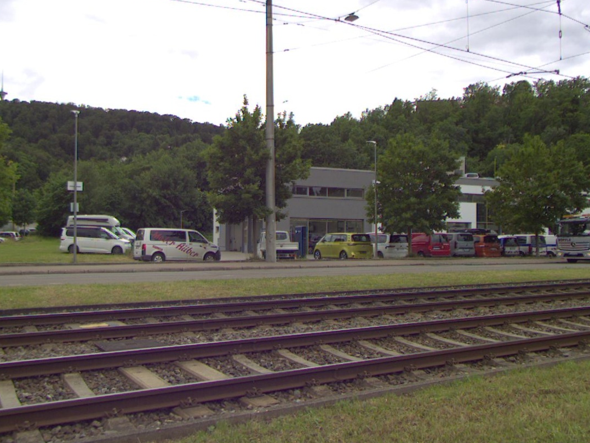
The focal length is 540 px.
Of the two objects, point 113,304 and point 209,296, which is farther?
point 209,296

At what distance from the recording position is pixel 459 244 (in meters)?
40.0

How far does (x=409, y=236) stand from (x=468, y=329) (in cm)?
3126

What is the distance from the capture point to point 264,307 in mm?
10423

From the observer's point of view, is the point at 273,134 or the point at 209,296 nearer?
the point at 209,296

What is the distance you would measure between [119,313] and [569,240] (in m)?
31.2

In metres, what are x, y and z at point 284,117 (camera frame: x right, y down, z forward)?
(-0.67, -5.38, 29.13)

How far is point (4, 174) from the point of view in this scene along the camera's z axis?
2159 centimetres

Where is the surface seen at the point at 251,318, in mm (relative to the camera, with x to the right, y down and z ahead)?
(-700, 1478, 8540)

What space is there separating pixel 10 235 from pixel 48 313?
207ft

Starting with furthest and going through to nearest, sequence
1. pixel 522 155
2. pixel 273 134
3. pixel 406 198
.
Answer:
pixel 522 155 → pixel 406 198 → pixel 273 134

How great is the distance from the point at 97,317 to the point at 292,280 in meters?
5.59

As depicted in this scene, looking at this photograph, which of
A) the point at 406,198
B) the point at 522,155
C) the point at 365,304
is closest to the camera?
the point at 365,304

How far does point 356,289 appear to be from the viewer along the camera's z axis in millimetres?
12767

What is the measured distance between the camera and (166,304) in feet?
30.5

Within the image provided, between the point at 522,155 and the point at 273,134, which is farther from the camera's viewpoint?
the point at 522,155

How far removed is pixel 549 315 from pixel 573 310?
0.81m

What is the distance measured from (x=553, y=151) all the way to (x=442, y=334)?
3559 cm

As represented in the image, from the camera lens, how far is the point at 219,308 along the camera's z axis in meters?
9.88

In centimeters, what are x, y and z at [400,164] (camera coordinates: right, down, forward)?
(620, -331, 3378)

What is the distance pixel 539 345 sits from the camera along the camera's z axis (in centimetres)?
745

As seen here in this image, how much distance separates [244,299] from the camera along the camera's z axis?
10.2 metres

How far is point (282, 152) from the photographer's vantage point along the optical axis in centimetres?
2952
